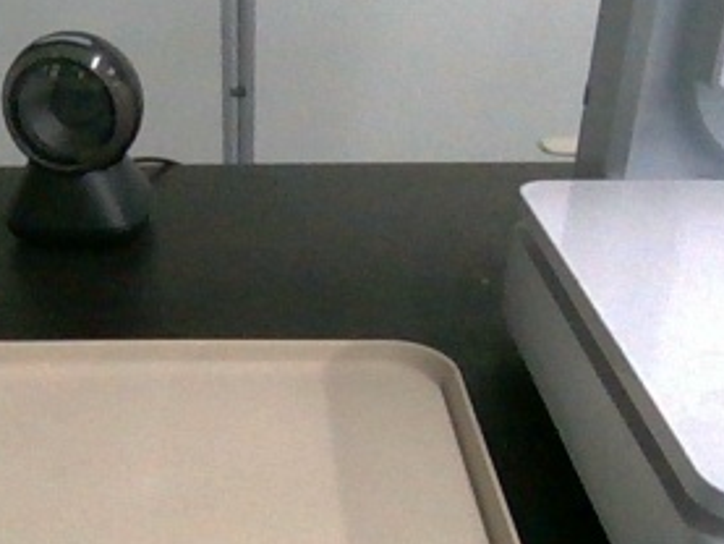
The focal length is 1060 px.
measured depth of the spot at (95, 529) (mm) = 433
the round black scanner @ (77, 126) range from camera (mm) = 691
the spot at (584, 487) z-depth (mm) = 445
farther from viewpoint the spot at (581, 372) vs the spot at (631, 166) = spot at (631, 166)
